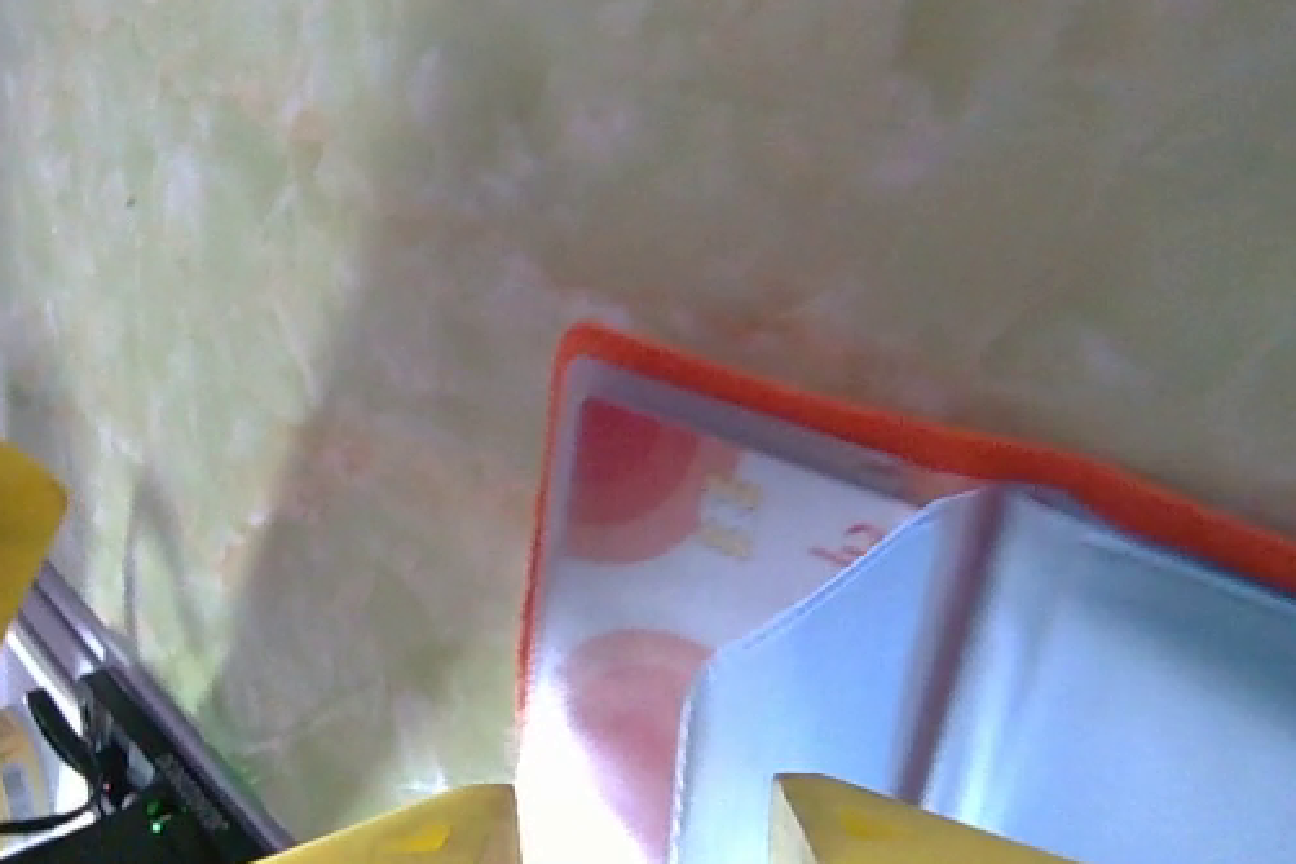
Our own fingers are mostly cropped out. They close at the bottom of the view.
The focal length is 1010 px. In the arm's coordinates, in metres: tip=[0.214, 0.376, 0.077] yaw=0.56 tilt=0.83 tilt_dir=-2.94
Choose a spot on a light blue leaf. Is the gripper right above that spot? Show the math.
Light blue leaf: pixel (826, 666)
Going straight down, the gripper lands at: (936, 660)
Gap right in the image ≈ -0.012 m
Gap up in the image ≈ -0.003 m
Image right, in the arm's axes = (cos(yaw), sin(yaw)) = (cos(0.56), sin(0.56)) = (0.847, 0.531)
Image up, in the arm's axes = (-sin(yaw), cos(yaw)) = (-0.531, 0.847)
Move = gap right * image right + gap up * image up = -0.012 * (0.847, 0.531) + (-0.003) * (-0.531, 0.847) = (-0.009, -0.009) m
Target = tip + move = (0.214, 0.376) + (-0.009, -0.009) = (0.205, 0.367) m
Length of the move = sqrt((-0.009)^2 + (-0.009)^2) = 0.013 m
Lined up (within 0.02 m)? 0.013 < 0.02, so yes
